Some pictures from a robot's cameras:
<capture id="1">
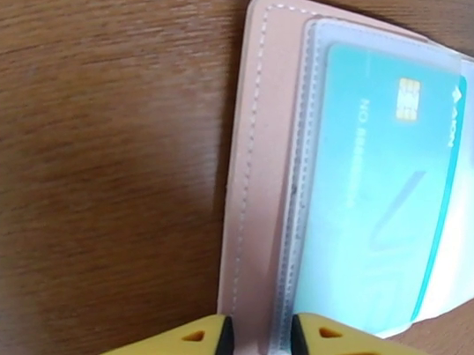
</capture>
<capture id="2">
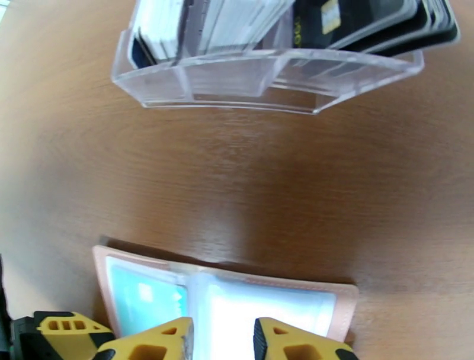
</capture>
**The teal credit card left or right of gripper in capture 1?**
Right.

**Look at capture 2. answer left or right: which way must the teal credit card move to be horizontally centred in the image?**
Right.

